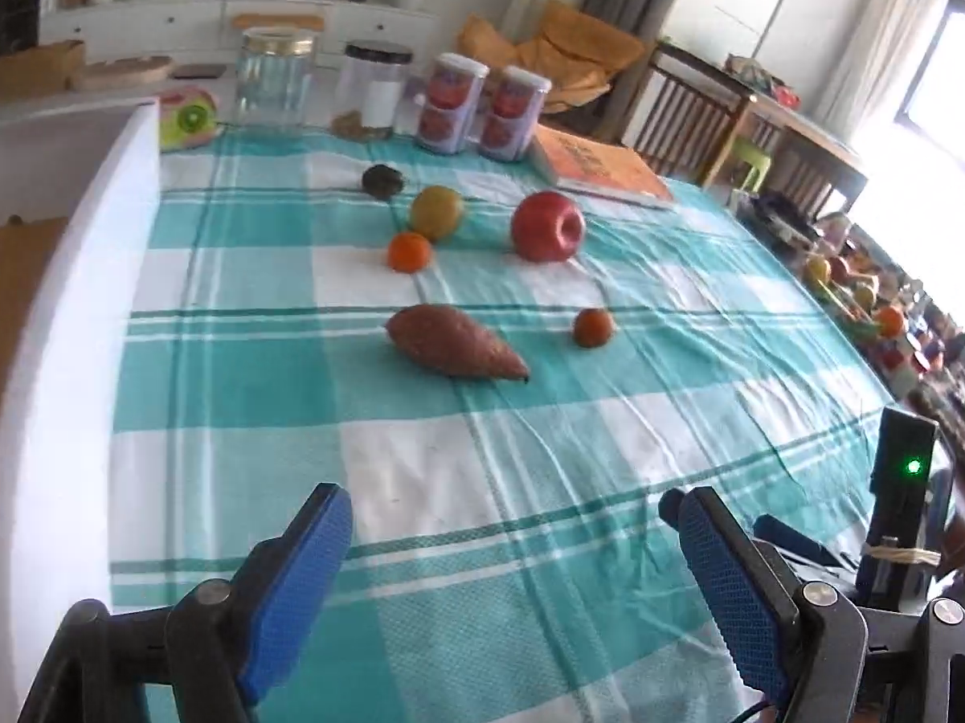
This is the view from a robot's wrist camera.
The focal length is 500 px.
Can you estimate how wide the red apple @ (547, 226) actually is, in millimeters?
About 69 mm
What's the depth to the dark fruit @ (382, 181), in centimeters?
About 44.4 cm
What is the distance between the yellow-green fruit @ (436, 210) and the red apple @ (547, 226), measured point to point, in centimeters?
About 9.8 cm
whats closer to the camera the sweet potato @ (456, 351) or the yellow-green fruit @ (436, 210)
The sweet potato
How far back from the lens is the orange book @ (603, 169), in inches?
About 25.7 in
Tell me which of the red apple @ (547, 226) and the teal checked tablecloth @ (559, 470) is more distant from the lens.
The red apple
